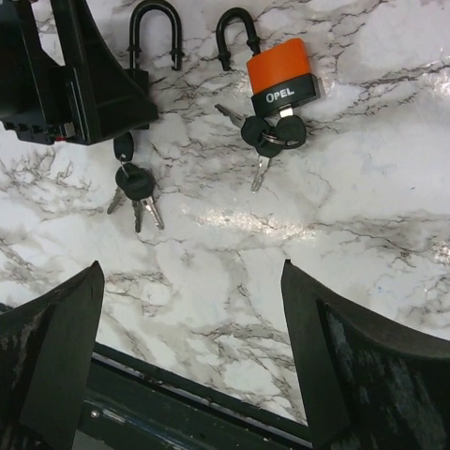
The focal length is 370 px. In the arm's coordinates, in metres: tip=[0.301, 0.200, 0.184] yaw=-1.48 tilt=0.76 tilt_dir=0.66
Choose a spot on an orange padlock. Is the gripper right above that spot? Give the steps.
Orange padlock: at (281, 75)
Where the gripper would land: (296, 204)
Gap right in the picture: about -0.008 m
Gap up in the picture: about 0.094 m
Picture right, in the arm's axes = (cos(yaw), sin(yaw)) = (cos(-1.48), sin(-1.48)) = (0.091, -0.996)
Picture up, in the arm's axes = (-sin(yaw), cos(yaw)) = (0.996, 0.091)
Move = gap right * picture right + gap up * picture up = -0.008 * (0.091, -0.996) + 0.094 * (0.996, 0.091) = (0.093, 0.017) m
Target = tip + move = (0.301, 0.200) + (0.093, 0.017) = (0.394, 0.217) m
Length of the move = sqrt(0.093^2 + 0.017^2) = 0.095 m
Lined up (within 0.02 m)? 0.095 >= 0.02, so no
